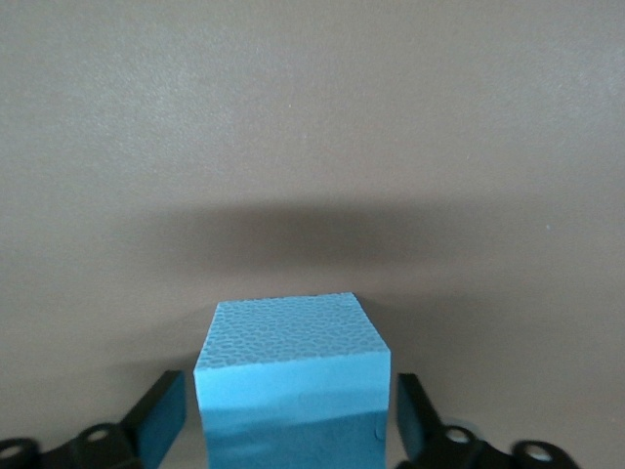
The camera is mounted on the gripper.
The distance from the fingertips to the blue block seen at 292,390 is 4.9 cm.
